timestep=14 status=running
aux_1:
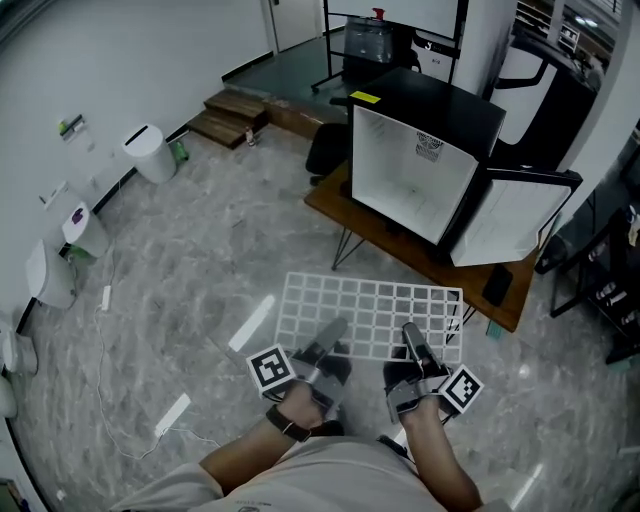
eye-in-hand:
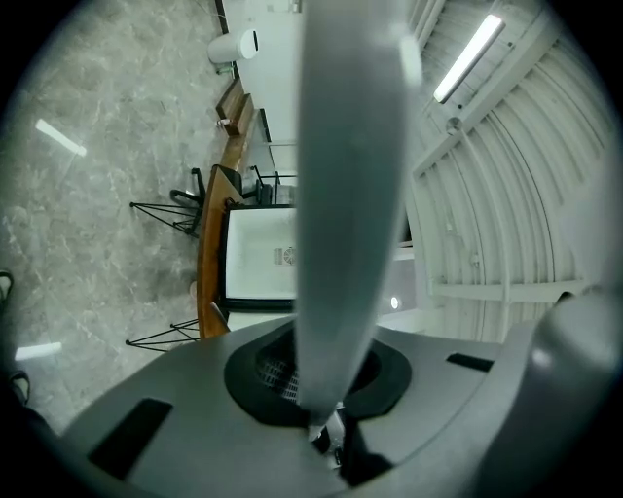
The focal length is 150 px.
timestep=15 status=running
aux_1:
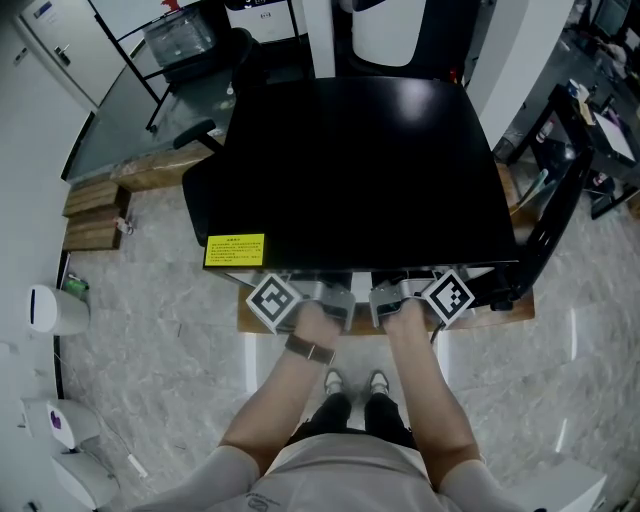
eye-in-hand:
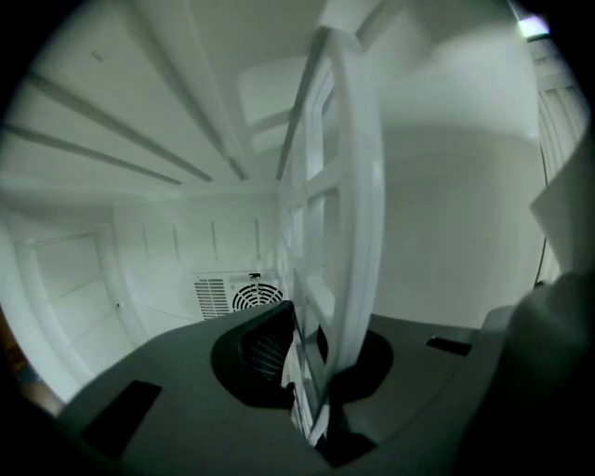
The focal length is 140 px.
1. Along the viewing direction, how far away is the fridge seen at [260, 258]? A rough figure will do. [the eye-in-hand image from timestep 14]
Somewhere near 0.8 meters.
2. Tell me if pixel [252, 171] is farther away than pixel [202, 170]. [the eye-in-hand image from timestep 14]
yes
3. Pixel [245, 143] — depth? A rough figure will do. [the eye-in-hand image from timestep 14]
Maybe 1.8 meters.
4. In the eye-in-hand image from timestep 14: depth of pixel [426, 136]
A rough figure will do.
1.4 meters.
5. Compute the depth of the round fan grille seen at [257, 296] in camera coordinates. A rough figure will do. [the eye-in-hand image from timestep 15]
I'd estimate 0.2 meters.
